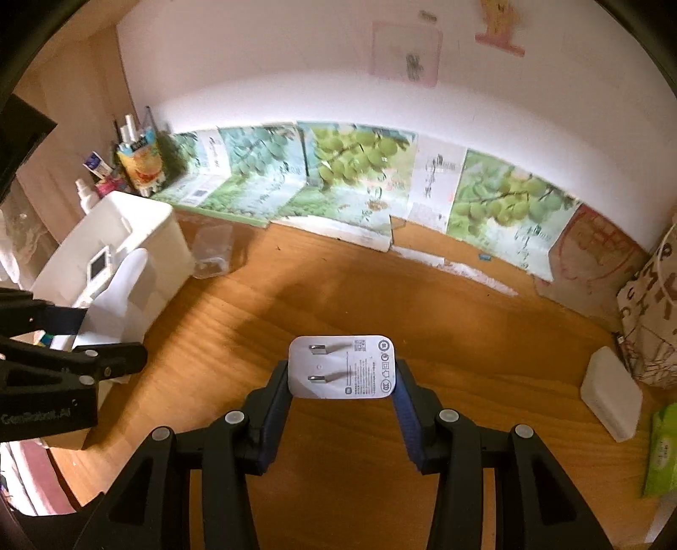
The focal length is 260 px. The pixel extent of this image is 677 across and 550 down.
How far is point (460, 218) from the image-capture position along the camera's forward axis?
0.996ft

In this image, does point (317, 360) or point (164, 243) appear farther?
point (164, 243)

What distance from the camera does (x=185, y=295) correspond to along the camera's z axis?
0.252 metres

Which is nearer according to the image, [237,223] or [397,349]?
[397,349]

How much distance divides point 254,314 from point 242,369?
56mm

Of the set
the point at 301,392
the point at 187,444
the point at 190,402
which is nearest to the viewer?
the point at 187,444

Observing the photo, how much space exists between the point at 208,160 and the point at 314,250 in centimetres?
31.3

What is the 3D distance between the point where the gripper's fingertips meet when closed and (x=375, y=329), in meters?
0.102

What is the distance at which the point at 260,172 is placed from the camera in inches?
14.59

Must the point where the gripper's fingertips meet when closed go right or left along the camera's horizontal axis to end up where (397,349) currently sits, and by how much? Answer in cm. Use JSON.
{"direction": "right", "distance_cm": 4.5}

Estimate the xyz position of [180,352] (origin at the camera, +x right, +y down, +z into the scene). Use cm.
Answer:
(-15.7, 5.2, 21.5)

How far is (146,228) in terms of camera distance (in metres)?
0.284

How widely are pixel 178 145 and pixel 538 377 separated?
2.159ft

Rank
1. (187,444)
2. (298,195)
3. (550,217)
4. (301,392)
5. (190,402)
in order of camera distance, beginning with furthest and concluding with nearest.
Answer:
(298,195) > (550,217) > (190,402) > (301,392) > (187,444)

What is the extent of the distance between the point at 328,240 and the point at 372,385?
0.712 ft

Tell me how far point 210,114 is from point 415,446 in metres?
0.472

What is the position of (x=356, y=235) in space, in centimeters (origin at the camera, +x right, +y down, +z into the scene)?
(1.5, -7.1, 29.0)

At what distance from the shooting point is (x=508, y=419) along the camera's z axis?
6.81 inches

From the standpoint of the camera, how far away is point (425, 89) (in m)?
0.196

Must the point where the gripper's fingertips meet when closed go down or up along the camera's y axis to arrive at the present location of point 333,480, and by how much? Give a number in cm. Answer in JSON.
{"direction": "down", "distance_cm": 9.6}

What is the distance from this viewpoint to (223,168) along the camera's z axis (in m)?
0.389

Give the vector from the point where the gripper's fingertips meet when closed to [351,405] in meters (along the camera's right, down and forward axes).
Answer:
(0.006, 0.046, 0.061)

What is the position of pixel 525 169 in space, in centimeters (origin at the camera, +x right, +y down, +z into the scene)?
(20.2, -14.3, 21.0)

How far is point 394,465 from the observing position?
16.3cm

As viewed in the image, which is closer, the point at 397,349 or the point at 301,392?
the point at 301,392

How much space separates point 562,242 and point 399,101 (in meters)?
0.270

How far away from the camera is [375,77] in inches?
8.00
